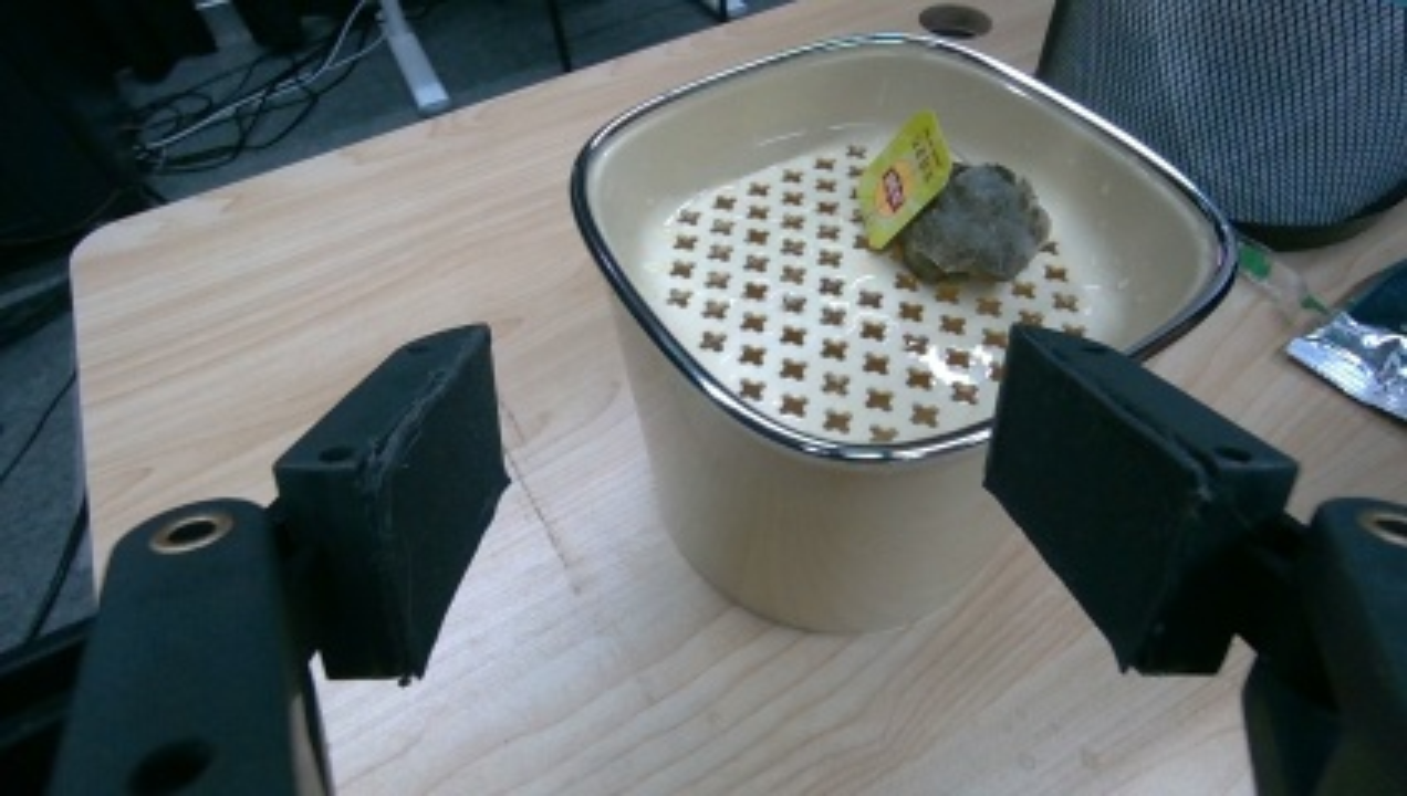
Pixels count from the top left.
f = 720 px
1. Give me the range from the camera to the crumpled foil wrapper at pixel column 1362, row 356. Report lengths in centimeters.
Estimated at 29.8 centimeters.
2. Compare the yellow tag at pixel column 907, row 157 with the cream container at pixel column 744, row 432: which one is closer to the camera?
The nearer one is the cream container.
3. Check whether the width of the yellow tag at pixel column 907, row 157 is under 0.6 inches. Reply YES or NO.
NO
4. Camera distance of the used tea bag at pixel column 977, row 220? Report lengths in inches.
The camera is 7.2 inches from the used tea bag at pixel column 977, row 220.
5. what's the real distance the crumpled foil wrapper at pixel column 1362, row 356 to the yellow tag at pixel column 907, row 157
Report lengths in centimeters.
About 24.5 centimeters, straight-line.
